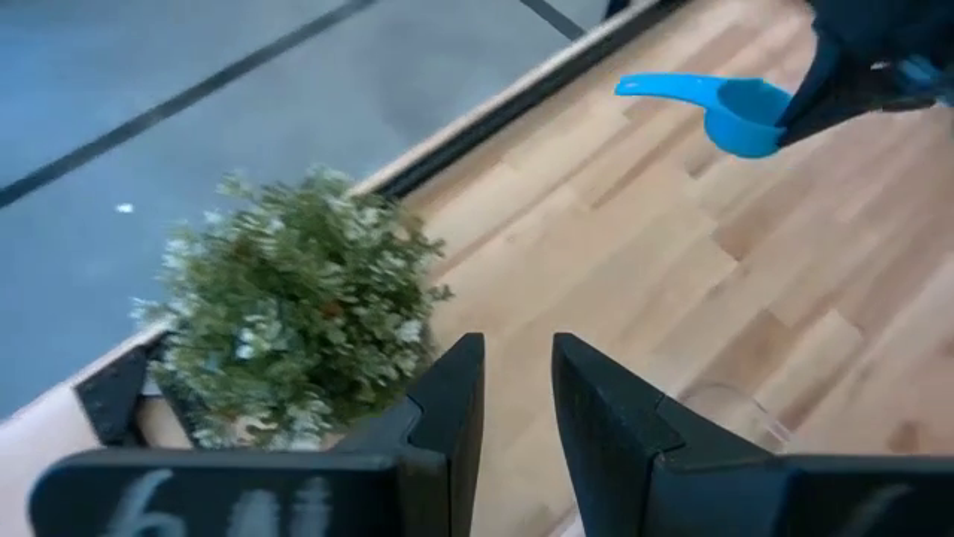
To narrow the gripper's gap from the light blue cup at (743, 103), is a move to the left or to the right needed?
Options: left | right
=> right
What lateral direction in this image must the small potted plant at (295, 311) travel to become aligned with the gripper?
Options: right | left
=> right
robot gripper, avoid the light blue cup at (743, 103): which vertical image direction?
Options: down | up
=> down
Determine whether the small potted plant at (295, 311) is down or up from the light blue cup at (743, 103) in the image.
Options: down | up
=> down
